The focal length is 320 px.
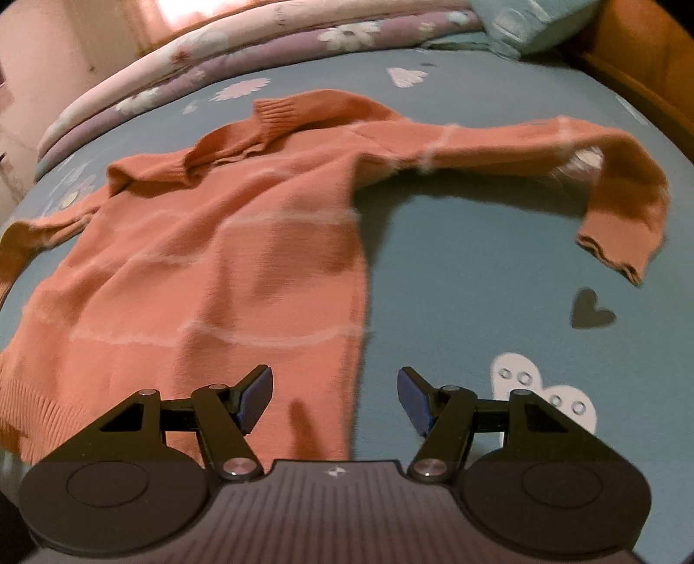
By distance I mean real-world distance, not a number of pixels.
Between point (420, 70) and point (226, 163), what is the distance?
1.436ft

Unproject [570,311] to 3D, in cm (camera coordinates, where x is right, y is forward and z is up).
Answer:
(16.5, 18.4, -0.9)

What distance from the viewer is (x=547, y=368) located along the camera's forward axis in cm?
16.7

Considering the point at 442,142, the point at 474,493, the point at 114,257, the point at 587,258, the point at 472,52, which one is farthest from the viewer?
the point at 472,52

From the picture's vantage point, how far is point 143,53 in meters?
1.616

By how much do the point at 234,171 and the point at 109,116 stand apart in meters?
0.948

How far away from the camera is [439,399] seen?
9.7cm

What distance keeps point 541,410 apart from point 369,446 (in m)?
0.111

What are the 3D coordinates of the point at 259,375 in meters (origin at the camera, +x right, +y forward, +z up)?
(-0.030, 0.121, -0.030)

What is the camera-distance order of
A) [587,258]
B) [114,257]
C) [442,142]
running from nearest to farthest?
[587,258] < [442,142] < [114,257]

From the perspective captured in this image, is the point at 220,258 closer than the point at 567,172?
Yes

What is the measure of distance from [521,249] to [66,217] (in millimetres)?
634

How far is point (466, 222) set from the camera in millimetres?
249

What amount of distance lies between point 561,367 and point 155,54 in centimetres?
122.3

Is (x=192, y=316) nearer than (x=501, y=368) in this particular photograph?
No

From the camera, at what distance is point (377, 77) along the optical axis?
0.513 metres

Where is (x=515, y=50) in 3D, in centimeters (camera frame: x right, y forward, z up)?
(43.0, 51.2, 59.3)

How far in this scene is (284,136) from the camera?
1.203ft

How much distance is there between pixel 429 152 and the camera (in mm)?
245

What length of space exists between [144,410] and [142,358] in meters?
0.171

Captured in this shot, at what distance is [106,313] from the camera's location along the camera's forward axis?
0.257 m

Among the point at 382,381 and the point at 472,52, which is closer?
the point at 382,381

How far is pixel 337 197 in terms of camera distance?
21.6 cm
